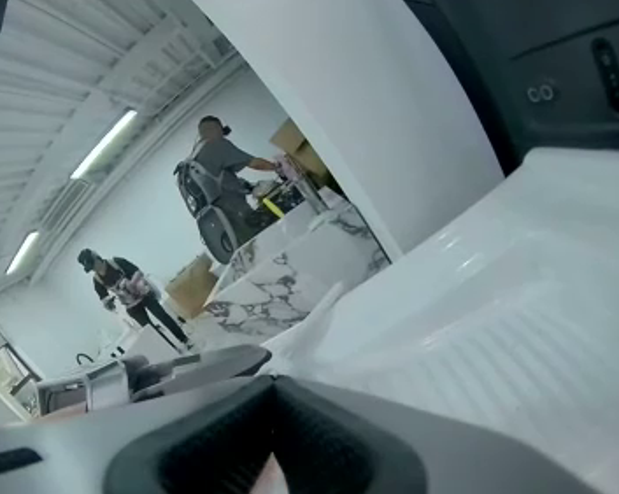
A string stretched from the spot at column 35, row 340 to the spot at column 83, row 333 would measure 99 cm.
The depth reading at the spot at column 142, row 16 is 166 cm.
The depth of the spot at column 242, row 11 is 30 cm.
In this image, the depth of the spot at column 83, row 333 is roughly 363 cm.
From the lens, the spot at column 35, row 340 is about 316 cm away.
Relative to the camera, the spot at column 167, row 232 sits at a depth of 378 cm.
